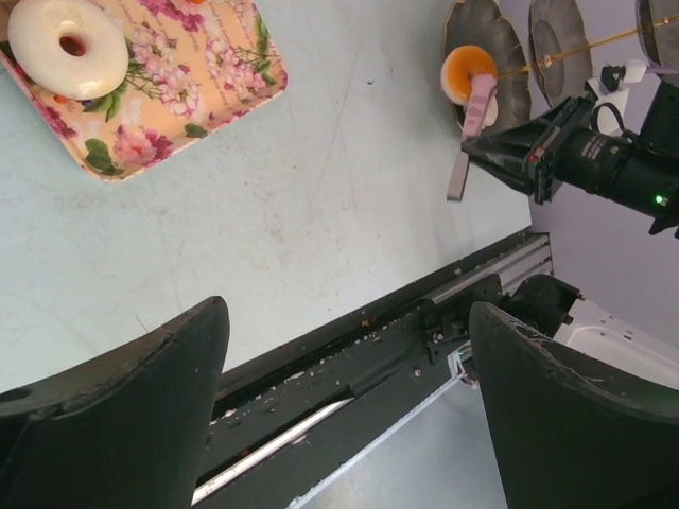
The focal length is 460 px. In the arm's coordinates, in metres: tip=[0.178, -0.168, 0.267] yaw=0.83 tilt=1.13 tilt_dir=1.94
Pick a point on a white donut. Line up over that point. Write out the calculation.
White donut: at (85, 76)
Going straight down, the gripper lands at: (109, 294)
Gap right in the picture ≈ -0.030 m
Gap up in the picture ≈ 0.146 m
Picture right, in the arm's axes = (cos(yaw), sin(yaw)) = (cos(0.83), sin(0.83)) = (0.675, 0.738)
Picture up, in the arm's axes = (-sin(yaw), cos(yaw)) = (-0.738, 0.675)
Move = gap right * picture right + gap up * picture up = -0.030 * (0.675, 0.738) + 0.146 * (-0.738, 0.675) = (-0.128, 0.076) m
Goal = tip + move = (0.178, -0.168) + (-0.128, 0.076) = (0.050, -0.092) m
Length of the move = sqrt((-0.128)^2 + 0.076^2) = 0.149 m
Lined up before the move (within 0.02 m)? 0.149 >= 0.02, so no
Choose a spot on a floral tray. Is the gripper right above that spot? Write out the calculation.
Floral tray: at (207, 71)
Going straight down, the gripper lands at: (109, 294)
Gap right in the picture ≈ 0.070 m
Gap up in the picture ≈ 0.193 m
Picture right, in the arm's axes = (cos(yaw), sin(yaw)) = (cos(0.83), sin(0.83)) = (0.675, 0.738)
Picture up, in the arm's axes = (-sin(yaw), cos(yaw)) = (-0.738, 0.675)
Move = gap right * picture right + gap up * picture up = 0.070 * (0.675, 0.738) + 0.193 * (-0.738, 0.675) = (-0.095, 0.182) m
Goal = tip + move = (0.178, -0.168) + (-0.095, 0.182) = (0.083, 0.014) m
Length of the move = sqrt((-0.095)^2 + 0.182^2) = 0.205 m
Lined up (within 0.02 m)? 0.205 >= 0.02, so no
